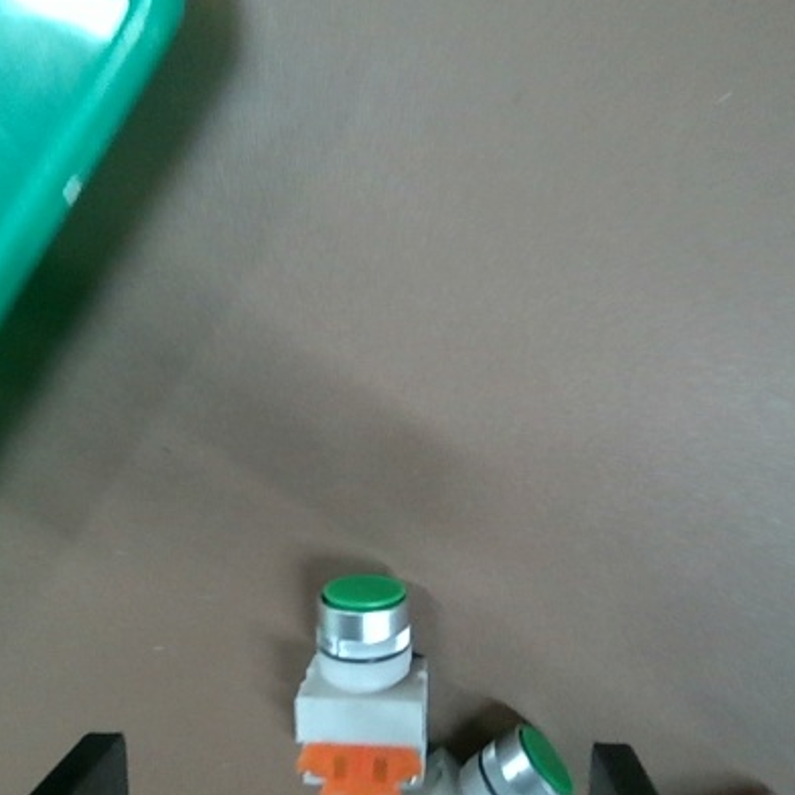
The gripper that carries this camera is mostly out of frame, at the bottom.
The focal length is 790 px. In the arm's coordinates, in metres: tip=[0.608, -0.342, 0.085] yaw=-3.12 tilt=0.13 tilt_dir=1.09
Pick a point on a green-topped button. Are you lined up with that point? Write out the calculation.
Green-topped button: at (359, 593)
Where the gripper would land: (387, 663)
Gap right in the image ≈ -0.009 m
Gap up in the image ≈ 0.018 m
Image right, in the arm's axes = (cos(yaw), sin(yaw)) = (cos(-3.12), sin(-3.12)) = (-1.000, -0.022)
Image up, in the arm's axes = (-sin(yaw), cos(yaw)) = (0.022, -1.000)
Move = gap right × image right + gap up × image up = -0.009 × (-1.000, -0.022) + 0.018 × (0.022, -1.000) = (0.009, -0.018) m
Goal = tip + move = (0.608, -0.342) + (0.009, -0.018) = (0.617, -0.360) m
Distance to move = √(0.009² + (-0.018)²) = 0.02012 m
Lined up (within 0.02 m)? 0.02012 ≥ 0.02, so no
